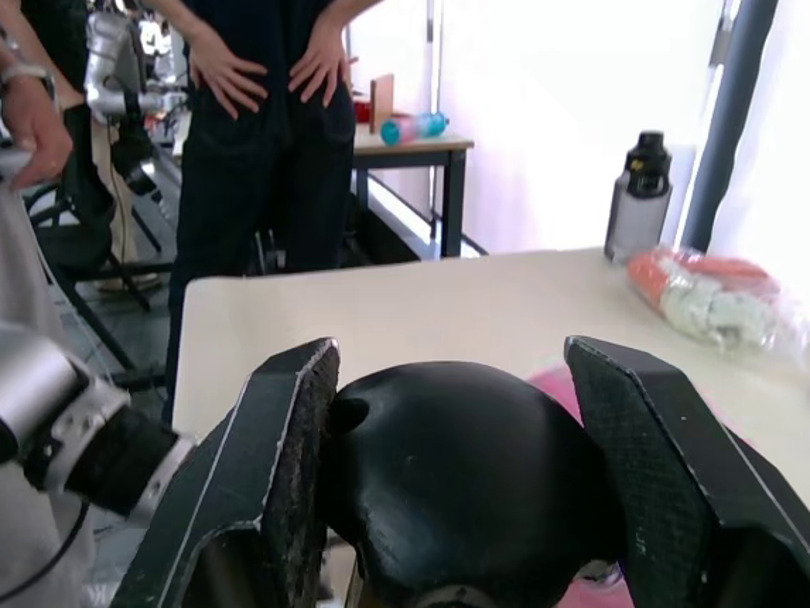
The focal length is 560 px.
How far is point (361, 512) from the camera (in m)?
0.070
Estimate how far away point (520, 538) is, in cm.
6.5
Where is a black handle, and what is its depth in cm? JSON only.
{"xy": [462, 482], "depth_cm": 6.9}
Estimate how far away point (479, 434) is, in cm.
7.6
